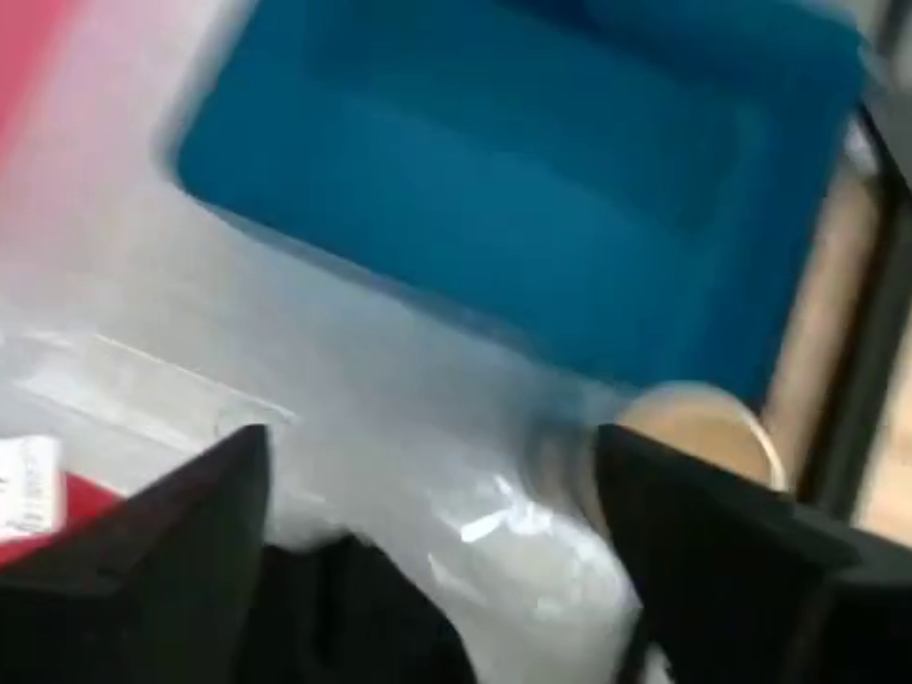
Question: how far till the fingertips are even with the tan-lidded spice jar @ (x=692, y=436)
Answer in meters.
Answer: Roughly 0.081 m ahead of the tips.

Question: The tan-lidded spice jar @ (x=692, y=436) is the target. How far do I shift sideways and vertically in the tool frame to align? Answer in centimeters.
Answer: Go 8.9 cm to the right and 4.3 cm down.

